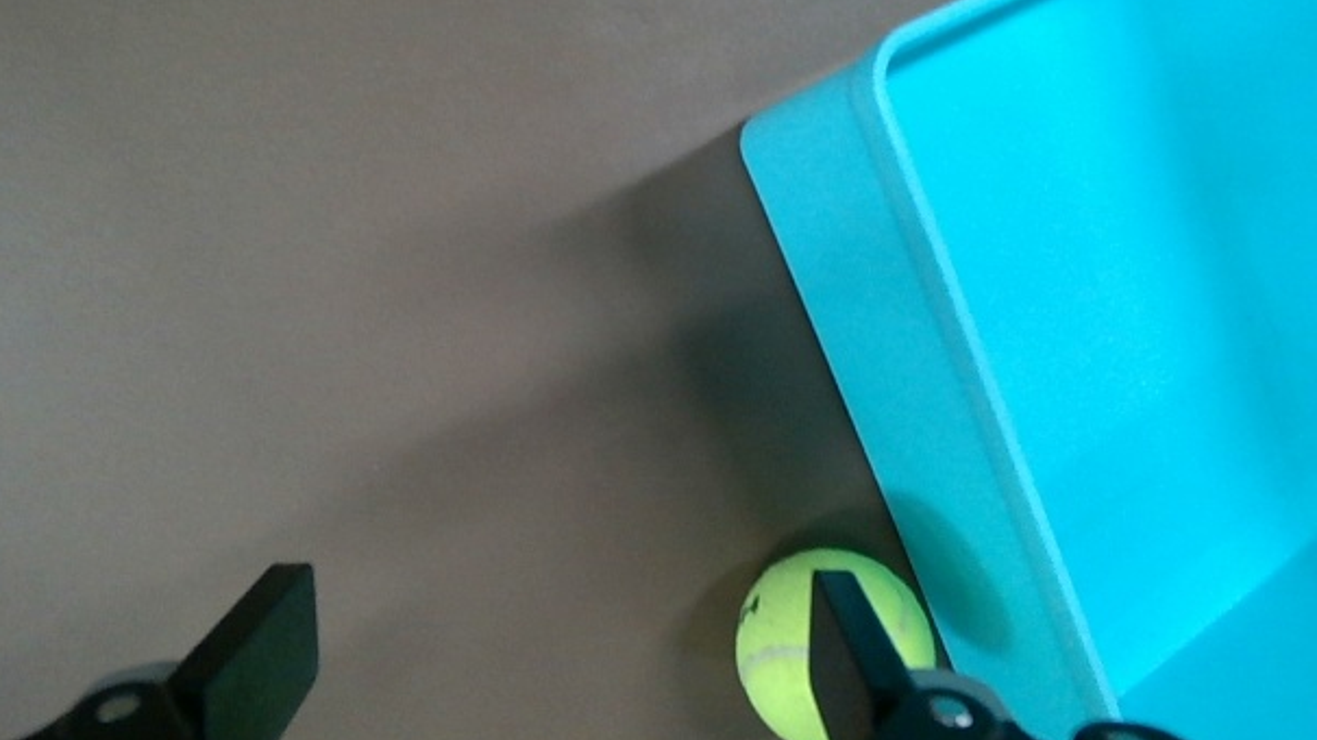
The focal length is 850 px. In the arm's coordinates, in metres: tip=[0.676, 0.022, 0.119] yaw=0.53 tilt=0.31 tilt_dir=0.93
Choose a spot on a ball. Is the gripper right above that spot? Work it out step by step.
Ball: at (778, 645)
Spot straight below the gripper: (486, 462)
Offset right in the picture ≈ 0.088 m
Offset up in the picture ≈ -0.059 m
Picture right, in the arm's axes = (cos(yaw), sin(yaw)) = (cos(0.53), sin(0.53)) = (0.863, 0.506)
Picture up, in the arm's axes = (-sin(yaw), cos(yaw)) = (-0.506, 0.863)
Move = offset right · picture right + offset up · picture up = 0.088 · (0.863, 0.506) + (-0.059) · (-0.506, 0.863) = (0.106, -0.006) m
New position = tip + move = (0.676, 0.022) + (0.106, -0.006) = (0.782, 0.016) m
Length of the move = √(0.106² + (-0.006)²) = 0.106 m
Lined up (within 0.02 m)? 0.106 ≥ 0.02, so no
